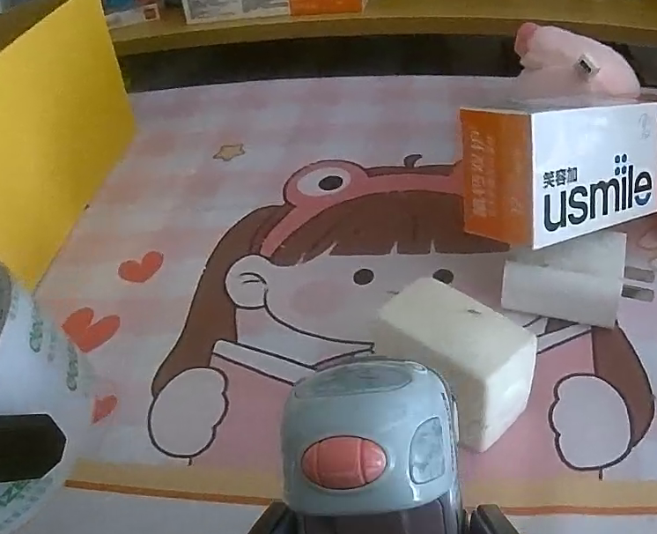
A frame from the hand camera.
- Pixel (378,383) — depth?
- It's roughly 0.128 metres from the lens.
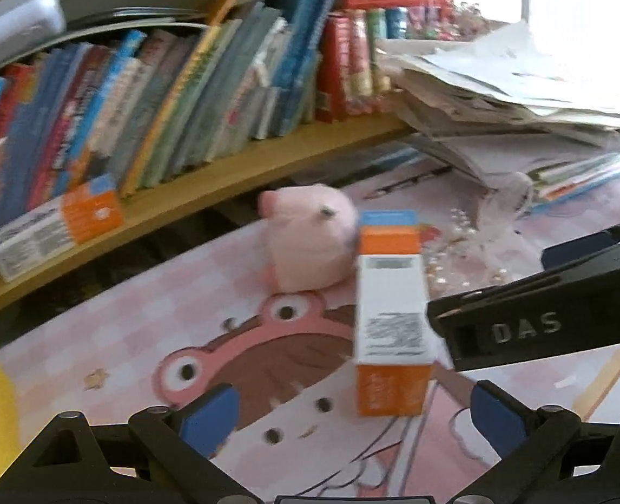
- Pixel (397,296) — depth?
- It's roughly 0.230 metres from the lens.
